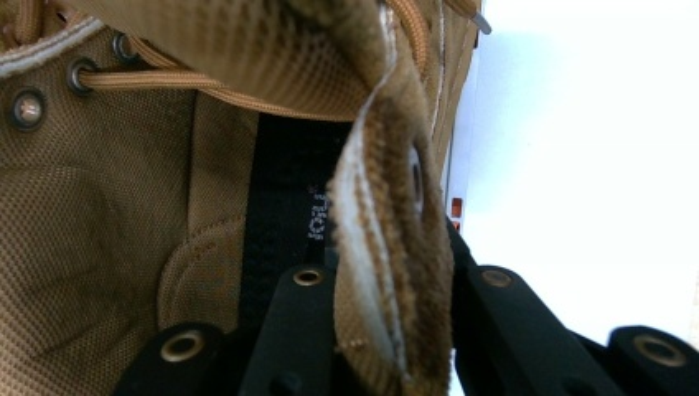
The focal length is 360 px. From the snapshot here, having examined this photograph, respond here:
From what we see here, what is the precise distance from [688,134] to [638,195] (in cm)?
6.2

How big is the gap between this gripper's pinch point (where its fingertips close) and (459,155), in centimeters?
25.4

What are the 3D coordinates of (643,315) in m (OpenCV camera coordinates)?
(0.266, 0.107, 0.321)

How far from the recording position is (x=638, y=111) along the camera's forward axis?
308mm

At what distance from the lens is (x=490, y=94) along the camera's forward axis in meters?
0.332

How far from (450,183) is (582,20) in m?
0.181

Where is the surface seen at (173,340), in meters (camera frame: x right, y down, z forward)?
(-0.030, 0.024, 0.061)

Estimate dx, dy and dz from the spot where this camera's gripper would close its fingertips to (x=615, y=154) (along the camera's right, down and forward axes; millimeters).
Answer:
(227, -45, 203)

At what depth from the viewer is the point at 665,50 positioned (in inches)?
11.85

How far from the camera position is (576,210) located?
0.325 m

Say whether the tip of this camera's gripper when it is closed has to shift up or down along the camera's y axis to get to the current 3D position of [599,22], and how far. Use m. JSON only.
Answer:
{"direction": "up", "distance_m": 0.159}

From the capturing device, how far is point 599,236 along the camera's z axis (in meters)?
0.323

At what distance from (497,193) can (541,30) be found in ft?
0.495

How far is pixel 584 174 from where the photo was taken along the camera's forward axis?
0.322 metres

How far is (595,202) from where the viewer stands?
0.321m

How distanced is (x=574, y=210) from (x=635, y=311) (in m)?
0.105

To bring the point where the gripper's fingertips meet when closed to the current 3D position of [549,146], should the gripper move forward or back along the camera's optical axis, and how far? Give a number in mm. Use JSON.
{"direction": "forward", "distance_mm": 213}

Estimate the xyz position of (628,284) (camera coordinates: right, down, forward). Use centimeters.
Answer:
(25.3, 7.9, 32.1)

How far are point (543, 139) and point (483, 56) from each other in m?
0.093

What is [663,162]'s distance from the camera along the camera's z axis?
0.308 m

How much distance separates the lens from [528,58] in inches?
12.71

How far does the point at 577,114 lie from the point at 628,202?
0.090m
